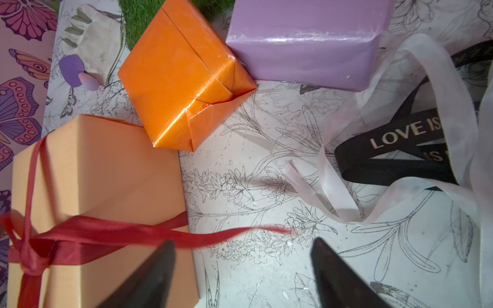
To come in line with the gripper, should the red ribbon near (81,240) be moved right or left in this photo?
right
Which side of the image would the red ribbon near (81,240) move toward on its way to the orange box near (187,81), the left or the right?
right
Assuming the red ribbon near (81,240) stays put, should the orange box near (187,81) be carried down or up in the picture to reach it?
down
